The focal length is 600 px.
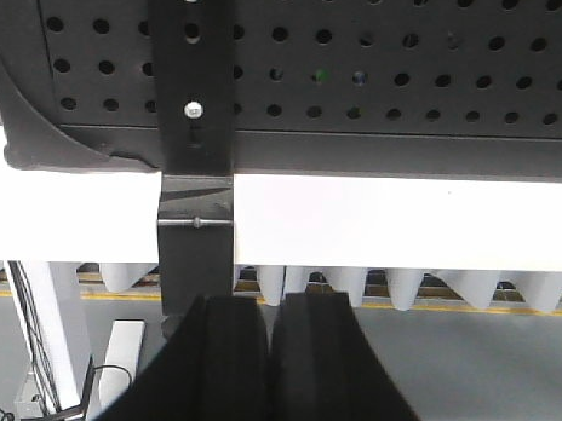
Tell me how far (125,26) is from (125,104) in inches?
1.36

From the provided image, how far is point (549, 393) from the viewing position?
47.06 inches

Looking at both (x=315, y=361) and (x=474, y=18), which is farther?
(x=474, y=18)

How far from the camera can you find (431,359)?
1.238 m

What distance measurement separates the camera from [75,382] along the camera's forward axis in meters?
0.783

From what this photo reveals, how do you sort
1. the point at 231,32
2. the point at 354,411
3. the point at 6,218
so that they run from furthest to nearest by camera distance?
the point at 6,218 → the point at 231,32 → the point at 354,411

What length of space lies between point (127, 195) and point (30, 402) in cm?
63.3

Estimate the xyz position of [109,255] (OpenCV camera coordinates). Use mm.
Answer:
(-74, 19, 255)

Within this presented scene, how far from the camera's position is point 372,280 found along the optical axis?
1354 mm

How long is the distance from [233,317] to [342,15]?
15.8 centimetres

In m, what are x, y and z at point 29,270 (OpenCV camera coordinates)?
(-0.277, 0.066, 0.656)

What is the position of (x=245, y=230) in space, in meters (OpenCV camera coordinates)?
(-0.015, 0.009, 0.255)

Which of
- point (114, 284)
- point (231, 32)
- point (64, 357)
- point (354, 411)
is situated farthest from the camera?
point (114, 284)

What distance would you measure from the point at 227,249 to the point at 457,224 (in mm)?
101

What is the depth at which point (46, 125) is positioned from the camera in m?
0.252

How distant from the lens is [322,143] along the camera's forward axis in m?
0.259

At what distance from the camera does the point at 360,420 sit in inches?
2.96

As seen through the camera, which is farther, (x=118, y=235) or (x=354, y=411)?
(x=118, y=235)

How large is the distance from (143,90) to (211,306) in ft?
0.522

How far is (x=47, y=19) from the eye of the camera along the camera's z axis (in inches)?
8.69

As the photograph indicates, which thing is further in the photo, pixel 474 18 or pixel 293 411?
pixel 474 18

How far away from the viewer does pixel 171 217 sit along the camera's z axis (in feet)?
0.786

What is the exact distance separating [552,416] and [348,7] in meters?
1.154
